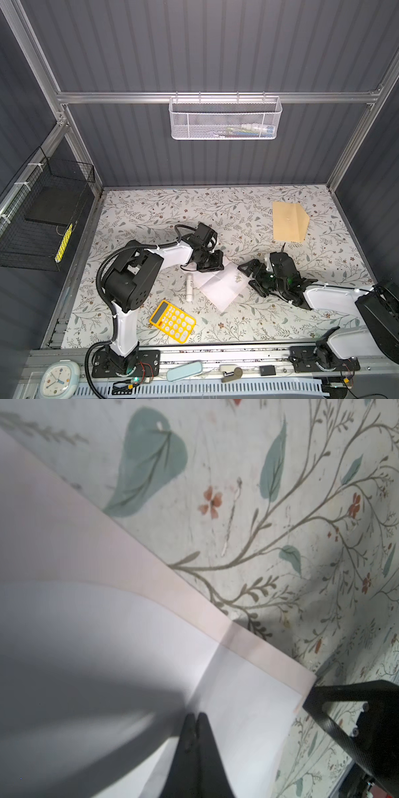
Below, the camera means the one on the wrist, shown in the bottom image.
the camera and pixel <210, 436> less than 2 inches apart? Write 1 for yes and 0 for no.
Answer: 0
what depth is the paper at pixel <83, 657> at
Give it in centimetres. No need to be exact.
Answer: The camera is 7 centimetres from the paper at pixel <83, 657>.
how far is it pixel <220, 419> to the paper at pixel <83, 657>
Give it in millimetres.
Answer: roughly 87 millimetres
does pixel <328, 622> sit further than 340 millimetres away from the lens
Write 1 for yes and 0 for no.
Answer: 0
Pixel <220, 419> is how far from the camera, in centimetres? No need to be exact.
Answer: Roughly 8 centimetres.
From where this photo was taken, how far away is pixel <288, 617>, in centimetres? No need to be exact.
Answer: About 13 centimetres.
